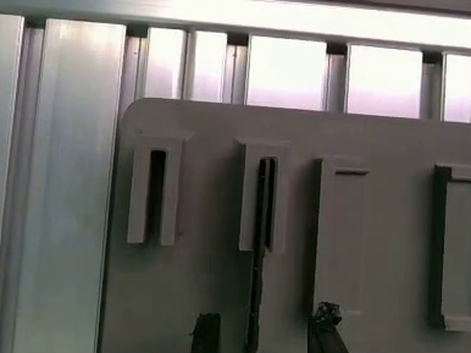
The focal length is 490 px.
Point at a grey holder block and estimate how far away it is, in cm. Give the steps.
Position in the image: (465, 189)
Edges: (461, 330), (466, 167)
Size in pixels = √((466 - 461)² + (330 - 167)²) = 163 px
True size ≈ 5.8 cm
Distance = focal length × true size / size in pixels = 490 × 5.8 / 163 = 17.4 cm
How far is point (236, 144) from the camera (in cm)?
18.1
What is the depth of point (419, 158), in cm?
18.4
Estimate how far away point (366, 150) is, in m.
0.183
